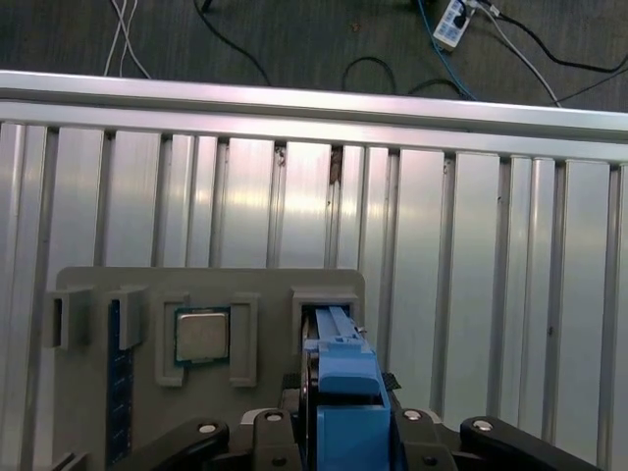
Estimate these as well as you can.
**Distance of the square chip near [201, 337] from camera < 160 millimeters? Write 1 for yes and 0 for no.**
0

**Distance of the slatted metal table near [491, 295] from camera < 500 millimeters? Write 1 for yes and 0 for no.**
1

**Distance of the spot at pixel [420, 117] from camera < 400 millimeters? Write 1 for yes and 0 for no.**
1

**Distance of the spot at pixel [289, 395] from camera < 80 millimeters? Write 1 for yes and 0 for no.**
0

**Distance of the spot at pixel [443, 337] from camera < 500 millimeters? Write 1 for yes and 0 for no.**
1

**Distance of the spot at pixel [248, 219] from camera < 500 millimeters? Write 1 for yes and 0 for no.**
1

